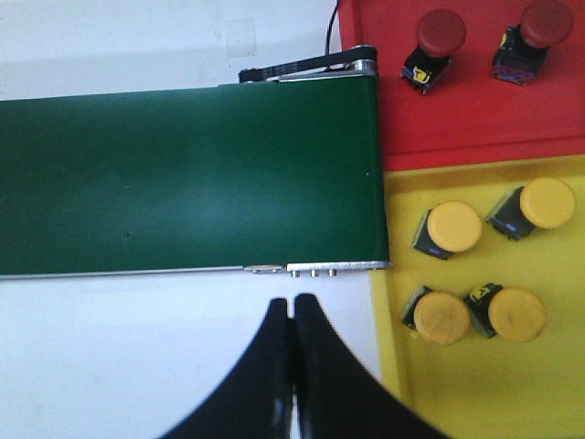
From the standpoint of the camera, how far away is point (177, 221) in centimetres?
35.0

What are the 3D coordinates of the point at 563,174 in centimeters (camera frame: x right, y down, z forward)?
(23.8, -3.0, 39.4)

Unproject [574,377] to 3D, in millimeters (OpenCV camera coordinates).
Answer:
(233, 137, 370)

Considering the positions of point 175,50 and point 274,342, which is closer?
point 274,342

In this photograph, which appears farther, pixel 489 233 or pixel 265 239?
pixel 489 233

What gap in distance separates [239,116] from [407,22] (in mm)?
200

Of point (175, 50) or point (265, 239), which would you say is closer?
point (265, 239)

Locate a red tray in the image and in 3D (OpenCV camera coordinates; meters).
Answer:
(476,120), at (0.170, -0.080, 0.412)

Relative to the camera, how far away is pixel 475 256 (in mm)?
392

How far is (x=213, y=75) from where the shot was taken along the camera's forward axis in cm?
44.6

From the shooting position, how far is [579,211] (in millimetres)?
393

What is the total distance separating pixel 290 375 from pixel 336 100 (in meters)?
0.30

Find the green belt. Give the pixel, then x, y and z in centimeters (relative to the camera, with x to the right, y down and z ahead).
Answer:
(183,173), at (-8.4, -2.8, 35.6)

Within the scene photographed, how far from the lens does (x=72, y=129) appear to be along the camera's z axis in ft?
1.21

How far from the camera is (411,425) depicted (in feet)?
0.20

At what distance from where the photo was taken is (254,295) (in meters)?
0.41

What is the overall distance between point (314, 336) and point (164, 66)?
1.373 ft

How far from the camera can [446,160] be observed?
1.245 ft

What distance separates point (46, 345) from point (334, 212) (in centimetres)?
29.2

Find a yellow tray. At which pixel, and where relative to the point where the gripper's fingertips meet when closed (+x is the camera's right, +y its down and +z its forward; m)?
(457, 393), offset (0.136, 0.121, 0.259)
